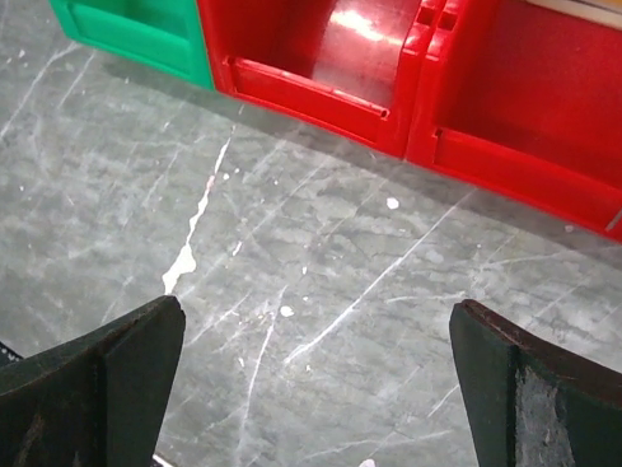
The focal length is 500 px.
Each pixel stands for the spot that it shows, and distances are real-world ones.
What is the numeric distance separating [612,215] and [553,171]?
3.4 centimetres

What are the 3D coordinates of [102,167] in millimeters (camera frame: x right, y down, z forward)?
(-149, -47, 365)

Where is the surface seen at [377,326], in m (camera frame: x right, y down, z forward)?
(0.040, 0.056, 0.297)

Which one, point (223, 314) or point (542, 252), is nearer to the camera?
point (542, 252)

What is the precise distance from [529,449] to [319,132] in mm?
247

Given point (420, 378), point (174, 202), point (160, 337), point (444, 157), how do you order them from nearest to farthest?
point (160, 337)
point (444, 157)
point (420, 378)
point (174, 202)

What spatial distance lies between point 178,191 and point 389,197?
145 millimetres

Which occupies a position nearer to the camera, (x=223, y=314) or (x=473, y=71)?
(x=473, y=71)

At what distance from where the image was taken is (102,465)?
0.330 feet

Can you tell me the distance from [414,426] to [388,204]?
132 millimetres

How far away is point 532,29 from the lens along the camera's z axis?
26.7cm

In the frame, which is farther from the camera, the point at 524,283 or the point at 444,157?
the point at 524,283

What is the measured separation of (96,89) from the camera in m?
0.368

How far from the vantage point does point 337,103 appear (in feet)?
0.853

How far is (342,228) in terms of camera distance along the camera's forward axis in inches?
12.02

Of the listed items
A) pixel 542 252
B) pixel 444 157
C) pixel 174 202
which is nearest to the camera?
pixel 444 157

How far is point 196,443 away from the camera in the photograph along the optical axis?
338mm

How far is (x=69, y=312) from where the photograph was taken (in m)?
0.375

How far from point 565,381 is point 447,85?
0.594ft

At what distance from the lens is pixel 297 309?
1.032ft

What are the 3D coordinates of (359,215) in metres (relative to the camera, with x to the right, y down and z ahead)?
(0.029, -0.011, 0.302)

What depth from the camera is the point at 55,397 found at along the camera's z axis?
3.35 inches

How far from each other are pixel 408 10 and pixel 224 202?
0.163 meters
